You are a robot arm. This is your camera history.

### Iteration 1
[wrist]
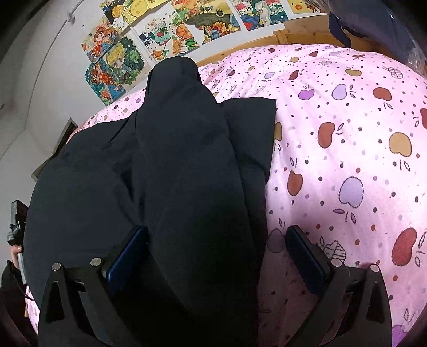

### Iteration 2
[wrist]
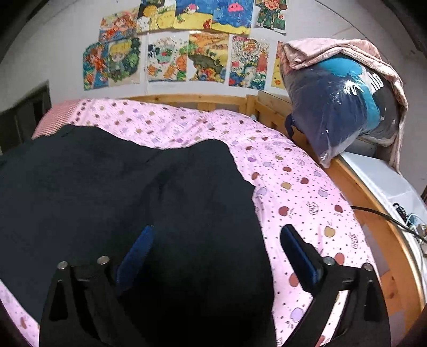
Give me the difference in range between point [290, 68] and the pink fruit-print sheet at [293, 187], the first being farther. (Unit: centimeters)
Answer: 11.1 cm
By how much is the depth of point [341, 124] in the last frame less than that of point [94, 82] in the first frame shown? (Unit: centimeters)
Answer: 48.9 cm
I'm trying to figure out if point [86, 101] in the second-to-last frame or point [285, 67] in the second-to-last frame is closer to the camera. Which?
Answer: point [285, 67] in the second-to-last frame
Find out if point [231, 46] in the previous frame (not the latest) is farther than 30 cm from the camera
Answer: yes
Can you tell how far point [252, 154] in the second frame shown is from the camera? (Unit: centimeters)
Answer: 37.7 cm
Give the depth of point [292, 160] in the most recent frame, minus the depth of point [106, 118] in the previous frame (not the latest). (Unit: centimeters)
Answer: -5.4 cm
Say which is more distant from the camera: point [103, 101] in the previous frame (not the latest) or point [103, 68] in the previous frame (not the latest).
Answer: point [103, 101] in the previous frame (not the latest)
